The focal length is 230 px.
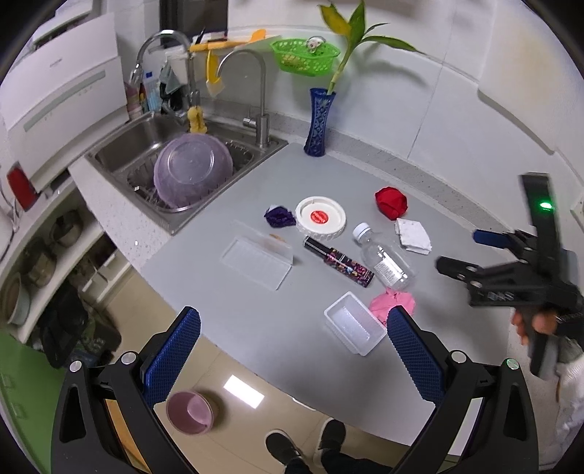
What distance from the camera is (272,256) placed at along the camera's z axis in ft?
1.193

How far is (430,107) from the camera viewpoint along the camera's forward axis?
1.154 feet

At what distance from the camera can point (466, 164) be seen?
0.389 meters

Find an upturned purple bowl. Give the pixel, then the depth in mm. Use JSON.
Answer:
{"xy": [192, 170], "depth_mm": 438}

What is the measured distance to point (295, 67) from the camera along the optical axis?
1.211 ft

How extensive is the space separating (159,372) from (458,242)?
56.6 cm

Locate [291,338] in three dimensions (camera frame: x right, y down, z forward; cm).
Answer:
(-0.4, 12.5, 29.1)

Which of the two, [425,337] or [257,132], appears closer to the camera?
[425,337]

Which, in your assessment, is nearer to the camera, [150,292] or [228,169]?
[228,169]

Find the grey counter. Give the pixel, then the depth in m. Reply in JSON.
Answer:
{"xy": [226, 321], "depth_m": 0.295}

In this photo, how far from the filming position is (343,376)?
263 mm

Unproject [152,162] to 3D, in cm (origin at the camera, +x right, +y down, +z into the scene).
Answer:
(-43.0, -25.8, 54.4)

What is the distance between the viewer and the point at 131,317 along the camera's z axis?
1.017 metres

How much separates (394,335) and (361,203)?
15.53 inches

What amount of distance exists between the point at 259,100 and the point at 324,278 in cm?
57.2

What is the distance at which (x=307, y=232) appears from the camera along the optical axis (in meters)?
0.388

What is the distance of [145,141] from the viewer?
77.1cm

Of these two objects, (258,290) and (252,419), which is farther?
(252,419)

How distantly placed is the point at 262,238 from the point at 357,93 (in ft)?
1.342
